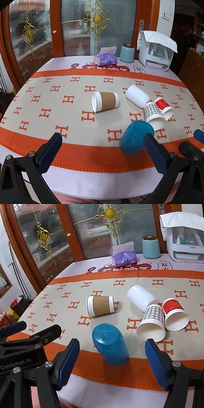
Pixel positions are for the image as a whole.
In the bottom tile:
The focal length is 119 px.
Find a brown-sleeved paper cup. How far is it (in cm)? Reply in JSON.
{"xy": [100, 305], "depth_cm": 37.0}
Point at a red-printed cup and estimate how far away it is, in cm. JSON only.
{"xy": [174, 314], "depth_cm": 28.8}
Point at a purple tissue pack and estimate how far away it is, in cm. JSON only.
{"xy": [124, 258], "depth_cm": 63.1}
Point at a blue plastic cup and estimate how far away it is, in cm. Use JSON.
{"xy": [110, 346], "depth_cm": 21.2}
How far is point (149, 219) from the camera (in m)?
0.60
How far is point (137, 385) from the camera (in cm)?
22.3
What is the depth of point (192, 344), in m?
0.25
